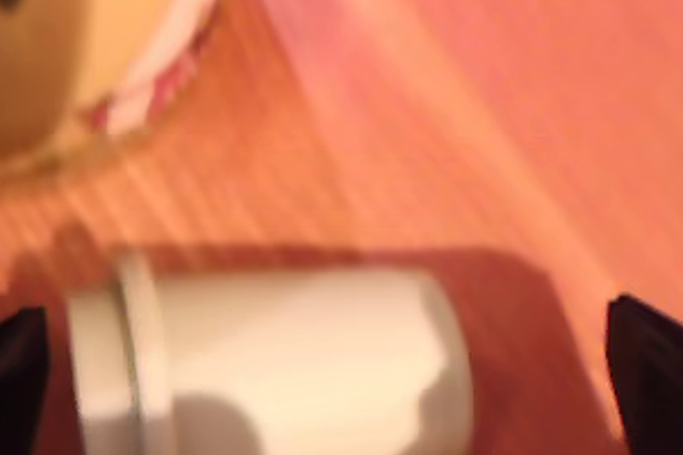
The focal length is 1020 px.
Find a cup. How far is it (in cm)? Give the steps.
Position in the image: (251, 403)
Edge pixels: (84, 432), (471, 372)
Size in pixels = sqrt((471 - 84)^2 + (432 - 372)^2) = 392 px
True size ≈ 4.5 cm
Distance = focal length * true size / size in pixels = 1020 * 4.5 / 392 = 11.7 cm
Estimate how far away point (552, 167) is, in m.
0.149
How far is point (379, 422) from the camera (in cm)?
11.6
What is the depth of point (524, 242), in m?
0.145
